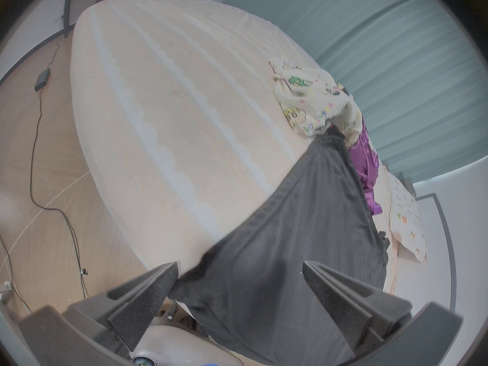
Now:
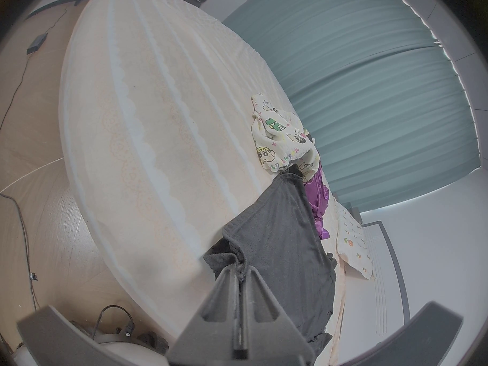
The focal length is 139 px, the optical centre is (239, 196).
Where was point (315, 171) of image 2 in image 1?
[359, 132]
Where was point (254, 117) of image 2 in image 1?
[275, 79]
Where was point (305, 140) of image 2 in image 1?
[340, 93]
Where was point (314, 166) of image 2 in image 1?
[357, 125]
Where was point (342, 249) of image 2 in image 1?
[396, 226]
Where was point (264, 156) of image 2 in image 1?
[293, 118]
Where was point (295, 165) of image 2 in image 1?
[334, 127]
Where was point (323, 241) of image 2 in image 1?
[375, 217]
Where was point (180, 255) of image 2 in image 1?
[193, 237]
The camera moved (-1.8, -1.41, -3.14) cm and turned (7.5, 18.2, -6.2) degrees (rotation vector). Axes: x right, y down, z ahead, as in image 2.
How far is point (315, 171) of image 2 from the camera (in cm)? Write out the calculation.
Match in image 1: (359, 132)
Lens distortion: too large to triangulate
Depth by eye ≈ 36.4 cm
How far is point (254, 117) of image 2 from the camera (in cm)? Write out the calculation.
Match in image 1: (275, 79)
Lens distortion: too large to triangulate
Depth by eye ≈ 32.6 cm
